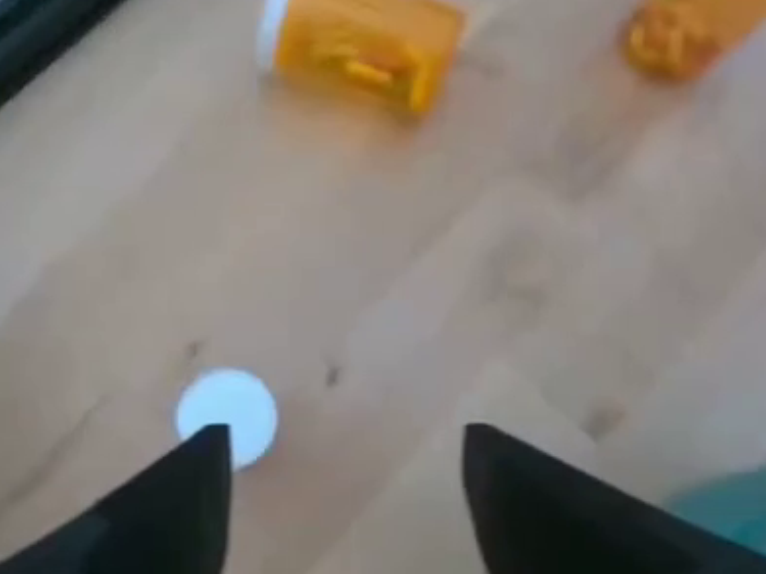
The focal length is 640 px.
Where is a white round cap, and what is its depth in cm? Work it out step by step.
Position in the image: (230, 398)
Endpoints: (186, 388), (273, 439)
Apparent size = √((273 - 186)² + (439 - 388)²) = 101 px
Physical size ≈ 2.7 cm
Depth = focal length · physical size / apparent size = 640 · 2.7 / 101 = 17.1 cm
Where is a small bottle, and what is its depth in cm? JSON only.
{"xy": [355, 38], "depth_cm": 21.6}
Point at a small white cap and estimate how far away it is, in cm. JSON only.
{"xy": [273, 34], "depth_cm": 21.8}
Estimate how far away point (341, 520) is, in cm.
21.9
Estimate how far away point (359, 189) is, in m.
0.243
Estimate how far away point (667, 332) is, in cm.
23.4
